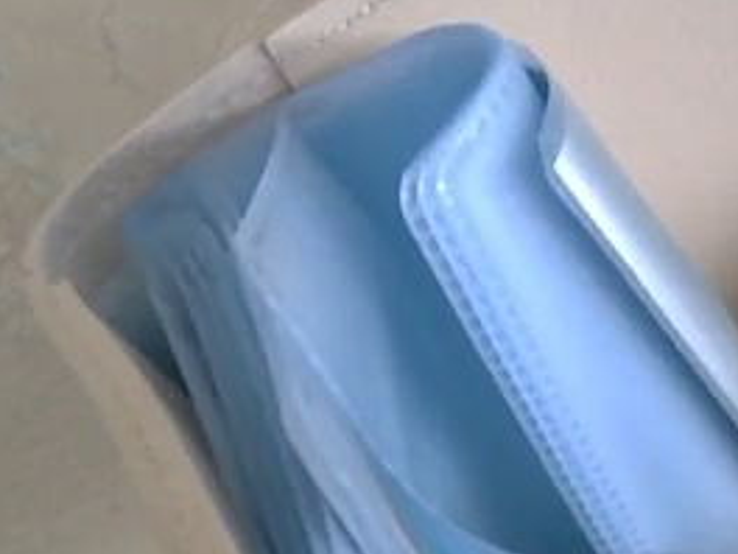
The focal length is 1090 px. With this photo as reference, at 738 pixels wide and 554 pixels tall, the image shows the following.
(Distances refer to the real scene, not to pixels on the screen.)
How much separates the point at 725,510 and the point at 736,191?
0.116ft

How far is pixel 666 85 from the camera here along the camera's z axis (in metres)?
0.113

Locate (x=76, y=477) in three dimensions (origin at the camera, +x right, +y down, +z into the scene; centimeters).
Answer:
(-9.8, 6.9, 38.9)

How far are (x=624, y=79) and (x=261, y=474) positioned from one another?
0.203ft

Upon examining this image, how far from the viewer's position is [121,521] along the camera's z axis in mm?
385

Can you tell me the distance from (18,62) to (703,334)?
45.5cm

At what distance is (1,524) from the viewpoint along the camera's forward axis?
364 mm

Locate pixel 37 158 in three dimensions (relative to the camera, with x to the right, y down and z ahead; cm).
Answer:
(-13.1, -4.7, 47.6)

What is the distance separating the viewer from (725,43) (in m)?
0.113

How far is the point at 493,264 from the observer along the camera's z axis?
86 millimetres

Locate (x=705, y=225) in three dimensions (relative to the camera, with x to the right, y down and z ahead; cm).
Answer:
(3.7, -0.6, 11.7)

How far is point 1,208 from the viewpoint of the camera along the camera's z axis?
1.474ft

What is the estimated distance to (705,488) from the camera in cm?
10.5

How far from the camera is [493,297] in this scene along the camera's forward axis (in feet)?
0.282

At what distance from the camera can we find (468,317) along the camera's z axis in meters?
0.085

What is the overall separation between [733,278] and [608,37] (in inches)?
1.21

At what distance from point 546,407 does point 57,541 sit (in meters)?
0.311
